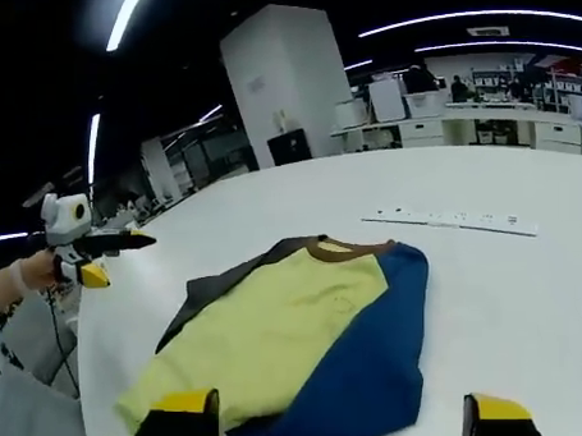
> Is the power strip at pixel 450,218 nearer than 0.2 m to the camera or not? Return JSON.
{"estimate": false}
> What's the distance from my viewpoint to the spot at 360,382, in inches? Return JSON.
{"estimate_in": 6.1}
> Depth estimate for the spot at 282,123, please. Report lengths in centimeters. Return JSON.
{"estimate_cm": 279.1}
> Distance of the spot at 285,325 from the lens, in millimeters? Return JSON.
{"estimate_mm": 253}
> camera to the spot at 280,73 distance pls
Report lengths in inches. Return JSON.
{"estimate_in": 103.9}
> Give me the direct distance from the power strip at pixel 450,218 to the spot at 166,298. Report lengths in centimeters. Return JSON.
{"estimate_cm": 51.9}
